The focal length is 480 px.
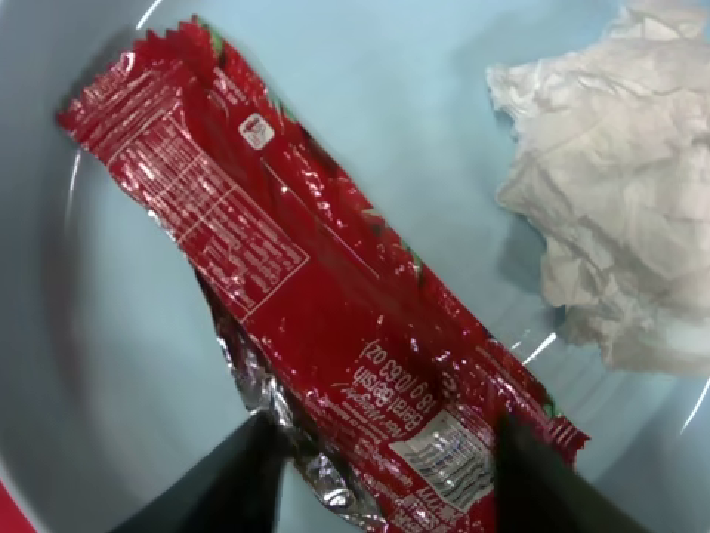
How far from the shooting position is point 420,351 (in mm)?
99

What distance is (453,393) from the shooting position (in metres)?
0.101

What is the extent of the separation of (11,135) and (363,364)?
0.073m

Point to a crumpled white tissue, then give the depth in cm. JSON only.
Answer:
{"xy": [641, 193], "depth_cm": 9.0}

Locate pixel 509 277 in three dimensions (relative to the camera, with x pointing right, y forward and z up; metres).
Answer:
(0.039, 0.118, -0.003)

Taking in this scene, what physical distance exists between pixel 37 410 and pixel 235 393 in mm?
37

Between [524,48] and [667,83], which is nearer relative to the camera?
[667,83]

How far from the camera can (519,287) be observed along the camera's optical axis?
0.389 ft

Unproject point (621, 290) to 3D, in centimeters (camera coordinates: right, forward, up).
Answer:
(6.0, 10.3, -0.5)

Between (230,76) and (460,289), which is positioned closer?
(230,76)

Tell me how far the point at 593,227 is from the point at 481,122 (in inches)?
1.36

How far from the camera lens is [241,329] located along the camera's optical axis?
9.8cm

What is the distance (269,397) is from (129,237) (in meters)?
0.043

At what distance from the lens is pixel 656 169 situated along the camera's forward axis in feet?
0.288

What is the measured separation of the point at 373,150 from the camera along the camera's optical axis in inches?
4.15

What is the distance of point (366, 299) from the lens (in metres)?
0.097

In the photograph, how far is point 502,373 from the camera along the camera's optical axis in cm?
10.6

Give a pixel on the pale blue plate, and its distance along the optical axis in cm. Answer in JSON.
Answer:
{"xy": [90, 400], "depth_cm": 10.0}

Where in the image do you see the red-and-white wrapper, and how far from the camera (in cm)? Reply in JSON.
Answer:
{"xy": [298, 282], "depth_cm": 9.5}
